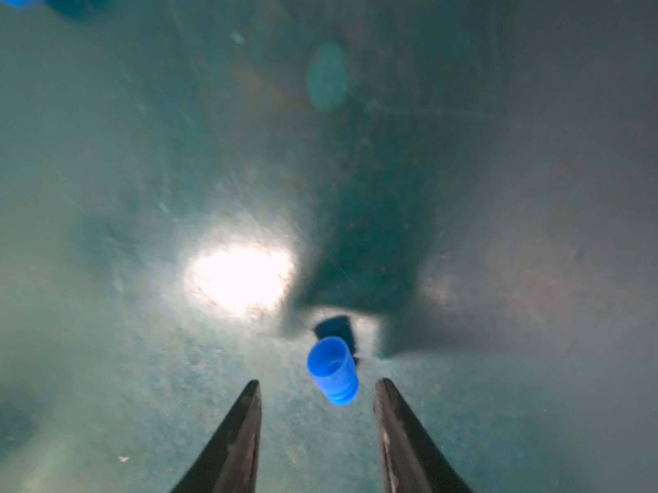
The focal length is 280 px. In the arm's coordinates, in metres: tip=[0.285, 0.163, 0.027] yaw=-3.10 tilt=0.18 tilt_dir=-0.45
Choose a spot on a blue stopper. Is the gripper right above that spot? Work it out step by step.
Blue stopper: pixel (331, 363)
Where the gripper would land: (318, 389)
Gap right in the image ≈ 0.003 m
Gap up in the image ≈ 0.009 m
Image right, in the arm's axes = (cos(yaw), sin(yaw)) = (cos(-3.10), sin(-3.10)) = (-0.999, -0.042)
Image up, in the arm's axes = (-sin(yaw), cos(yaw)) = (0.042, -0.999)
Move = gap right × image right + gap up × image up = 0.003 × (-0.999, -0.042) + 0.009 × (0.042, -0.999) = (-0.003, -0.009) m
Target = tip + move = (0.285, 0.163) + (-0.003, -0.009) = (0.282, 0.154) m
Distance to move = √((-0.003)² + (-0.009)²) = 0.009 m
Lined up (within 0.02 m)? 0.009 < 0.02, so yes
